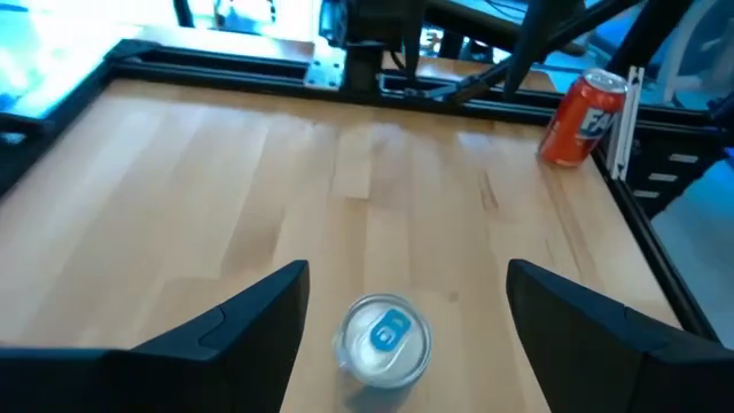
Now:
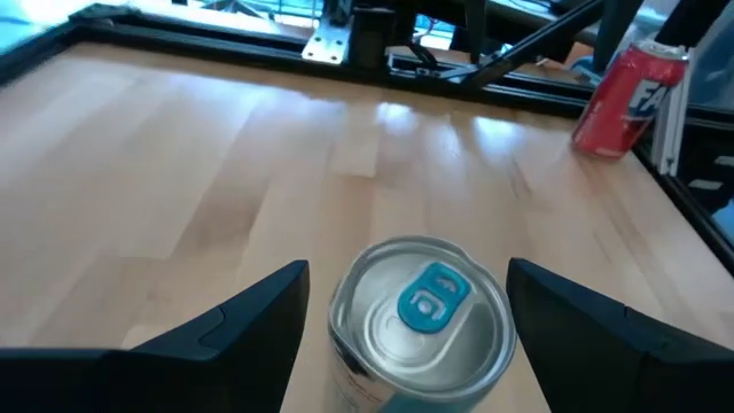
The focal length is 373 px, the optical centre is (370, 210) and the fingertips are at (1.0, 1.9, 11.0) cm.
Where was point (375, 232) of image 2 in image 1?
[369, 248]
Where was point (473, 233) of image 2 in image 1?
[447, 245]
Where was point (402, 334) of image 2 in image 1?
[372, 352]
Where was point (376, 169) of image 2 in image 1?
[370, 190]
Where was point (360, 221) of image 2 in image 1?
[357, 240]
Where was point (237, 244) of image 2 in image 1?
[265, 266]
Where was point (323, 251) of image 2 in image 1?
[330, 268]
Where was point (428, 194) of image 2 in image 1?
[412, 211]
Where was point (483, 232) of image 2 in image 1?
[454, 243]
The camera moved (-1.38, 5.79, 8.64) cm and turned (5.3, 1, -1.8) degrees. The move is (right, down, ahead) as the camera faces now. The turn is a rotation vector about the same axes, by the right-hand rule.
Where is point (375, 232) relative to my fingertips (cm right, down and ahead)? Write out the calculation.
Same point in image 1: (369, 248)
Lens distortion: small
Corrected for the turn = (369, 248) rotated by (-5.3, -1, 1.8) degrees = (361, 283)
Parallax in y = 283 - 232 = 51 px
Pixels from centre = 283 - 210 = 73 px
Depth = (focal length * move down - pixels from centre * move ahead) / parallax = (373 * 5.79 - 73 * 8.64) / 51 = (2159.67 - 630.72) / 51 = 1528.95 / 51 = 30.0 cm
Right of the camera = (x - centre x) * depth / focal length = (375 - 370) * 30.0 / 373 = 0.4 cm
Down from the camera = (y - centre y) * depth / focal length = (232 - 210) * 30.0 / 373 = 1.8 cm
Offset = (right, down, depth) - fingertips = (0.4, 1.8, 30.0) - (1.0, 1.9, 11.0) = (-0.6, -0.1, 19.0) cm
Would closing now pinch that exact spot? no
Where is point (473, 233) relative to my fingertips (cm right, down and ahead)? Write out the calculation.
Same point in image 1: (447, 245)
Lens distortion: small
Corrected for the turn = (447, 245) rotated by (-5.3, -1, 1.8) degrees = (440, 282)
Parallax in y = 282 - 233 = 49 px
Pixels from centre = 282 - 210 = 72 px
Depth = (focal length * move down - pixels from centre * move ahead) / parallax = (373 * 5.79 - 72 * 8.64) / 49 = (2159.67 - 622.08) / 49 = 1537.59 / 49 = 31.4 cm
Right of the camera = (x - centre x) * depth / focal length = (473 - 370) * 31.4 / 373 = 8.7 cm
Down from the camera = (y - centre y) * depth / focal length = (233 - 210) * 31.4 / 373 = 1.9 cm
Offset = (right, down, depth) - fingertips = (8.7, 1.9, 31.4) - (1.0, 1.9, 11.0) = (7.7, 0.0, 20.4) cm
Would closing now pinch that exact spot? no
